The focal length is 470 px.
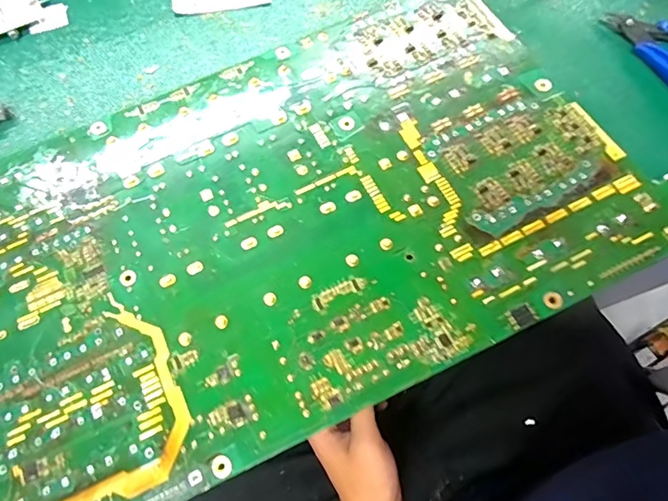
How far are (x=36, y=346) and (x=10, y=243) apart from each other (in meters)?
0.057

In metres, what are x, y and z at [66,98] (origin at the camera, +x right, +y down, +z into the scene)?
(-0.178, -0.100, 0.301)

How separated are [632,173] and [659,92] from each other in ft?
0.477

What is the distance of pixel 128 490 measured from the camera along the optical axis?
18.3 cm

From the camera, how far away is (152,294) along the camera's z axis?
215 mm

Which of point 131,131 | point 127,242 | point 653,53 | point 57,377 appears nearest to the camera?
point 57,377

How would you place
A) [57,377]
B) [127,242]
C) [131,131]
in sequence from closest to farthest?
[57,377]
[127,242]
[131,131]

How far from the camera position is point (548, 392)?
44.0cm

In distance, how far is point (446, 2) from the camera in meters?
0.281

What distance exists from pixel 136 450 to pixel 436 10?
277 millimetres

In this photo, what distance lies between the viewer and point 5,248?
0.224m

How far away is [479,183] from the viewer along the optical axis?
233 millimetres

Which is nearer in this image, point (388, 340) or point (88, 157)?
point (388, 340)

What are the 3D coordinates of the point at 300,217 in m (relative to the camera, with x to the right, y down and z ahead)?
(-0.017, -0.016, 0.229)

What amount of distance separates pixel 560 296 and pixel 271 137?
0.157 meters

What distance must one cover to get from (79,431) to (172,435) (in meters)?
0.040

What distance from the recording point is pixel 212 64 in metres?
0.320

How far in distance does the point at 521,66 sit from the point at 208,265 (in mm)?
196

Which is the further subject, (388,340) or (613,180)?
(613,180)

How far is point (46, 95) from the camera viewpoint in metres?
0.301

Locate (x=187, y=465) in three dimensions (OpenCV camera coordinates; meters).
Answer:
(-0.061, 0.088, 0.188)

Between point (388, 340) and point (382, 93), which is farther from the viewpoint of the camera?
point (382, 93)

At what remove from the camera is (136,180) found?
0.783 feet
